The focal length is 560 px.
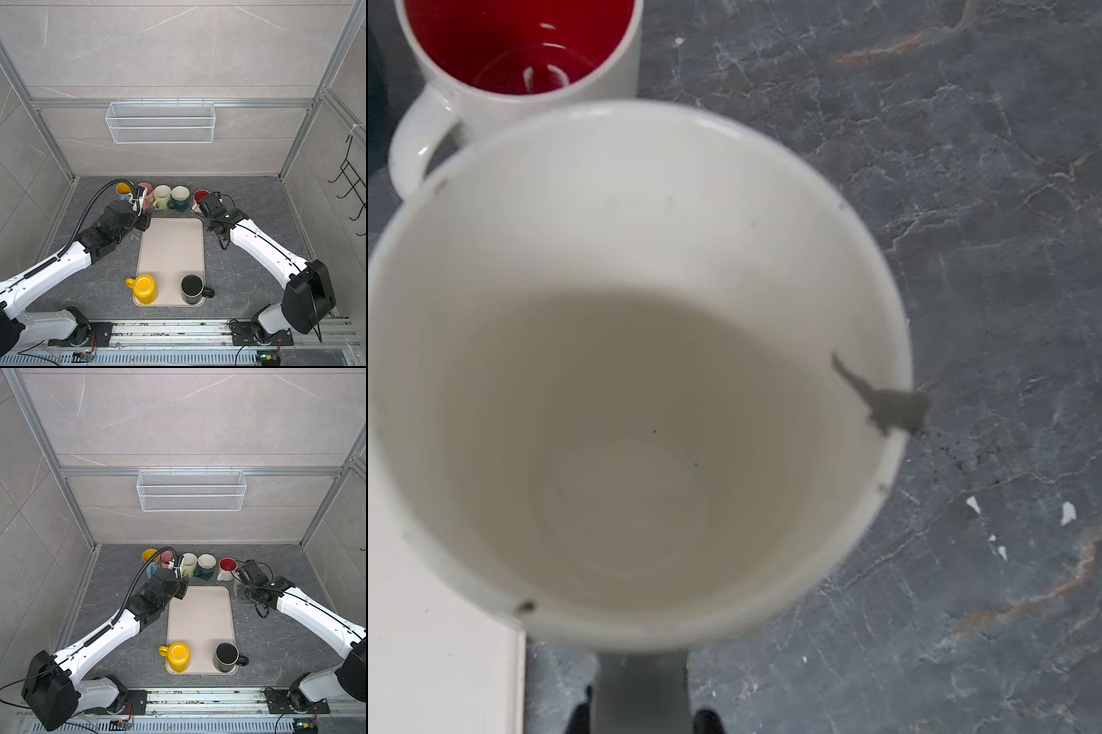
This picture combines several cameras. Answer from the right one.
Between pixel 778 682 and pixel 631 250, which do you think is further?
pixel 778 682

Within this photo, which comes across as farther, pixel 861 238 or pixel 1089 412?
pixel 1089 412

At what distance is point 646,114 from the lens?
0.10 meters

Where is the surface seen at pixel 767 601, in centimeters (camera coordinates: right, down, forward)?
(0.4, 2.8, 7.1)

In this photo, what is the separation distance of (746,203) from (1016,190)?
0.27 m

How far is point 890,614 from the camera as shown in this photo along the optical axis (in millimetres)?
262

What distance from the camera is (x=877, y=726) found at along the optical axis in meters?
0.25

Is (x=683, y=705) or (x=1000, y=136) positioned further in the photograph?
(x=1000, y=136)

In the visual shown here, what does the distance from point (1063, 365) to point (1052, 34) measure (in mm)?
172

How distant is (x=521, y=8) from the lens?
0.24 metres

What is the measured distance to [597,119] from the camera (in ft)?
0.30

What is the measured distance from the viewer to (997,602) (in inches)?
10.81

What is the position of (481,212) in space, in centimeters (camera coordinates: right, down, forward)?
(-4.2, -2.4, 8.9)

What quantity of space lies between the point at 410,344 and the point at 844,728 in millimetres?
247

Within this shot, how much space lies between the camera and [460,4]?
215 mm

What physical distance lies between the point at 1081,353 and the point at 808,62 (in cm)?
19.6

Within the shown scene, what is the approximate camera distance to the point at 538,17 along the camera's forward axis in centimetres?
24.2

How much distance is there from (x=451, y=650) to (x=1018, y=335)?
11.82 inches

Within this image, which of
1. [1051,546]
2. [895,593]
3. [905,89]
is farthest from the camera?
[905,89]

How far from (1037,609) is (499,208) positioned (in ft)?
0.95

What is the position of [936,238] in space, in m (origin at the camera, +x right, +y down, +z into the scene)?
(0.098, -0.059, 0.307)

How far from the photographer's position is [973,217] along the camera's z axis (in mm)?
314

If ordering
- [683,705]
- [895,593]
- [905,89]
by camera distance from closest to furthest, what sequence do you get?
1. [683,705]
2. [895,593]
3. [905,89]
